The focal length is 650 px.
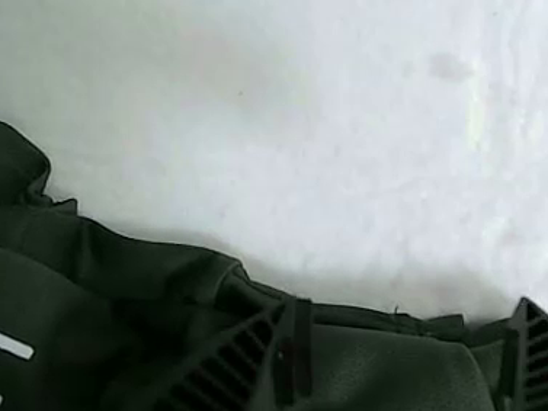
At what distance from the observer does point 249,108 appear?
0.649ft

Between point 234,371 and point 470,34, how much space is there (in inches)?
4.77

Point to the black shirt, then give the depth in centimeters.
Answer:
[98,315], 20.2 centimeters

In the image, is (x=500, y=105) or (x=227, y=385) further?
(x=500, y=105)

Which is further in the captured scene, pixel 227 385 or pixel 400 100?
pixel 400 100

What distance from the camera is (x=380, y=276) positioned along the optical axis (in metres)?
0.202

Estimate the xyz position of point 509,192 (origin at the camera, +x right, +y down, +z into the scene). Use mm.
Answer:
(70, -4, 189)

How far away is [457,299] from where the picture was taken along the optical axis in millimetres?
199

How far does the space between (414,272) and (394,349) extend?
0.030 m

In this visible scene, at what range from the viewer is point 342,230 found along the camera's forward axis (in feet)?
0.659

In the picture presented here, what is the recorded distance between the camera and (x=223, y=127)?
0.201m

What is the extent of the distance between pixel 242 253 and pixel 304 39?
6.8 centimetres

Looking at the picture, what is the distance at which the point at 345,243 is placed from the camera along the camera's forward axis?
0.202 metres

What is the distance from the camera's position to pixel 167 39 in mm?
198

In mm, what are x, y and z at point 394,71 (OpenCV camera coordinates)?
(35, -38, 187)

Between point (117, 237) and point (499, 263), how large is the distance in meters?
0.119

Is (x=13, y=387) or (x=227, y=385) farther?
(x=13, y=387)

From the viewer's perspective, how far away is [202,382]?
0.107 metres
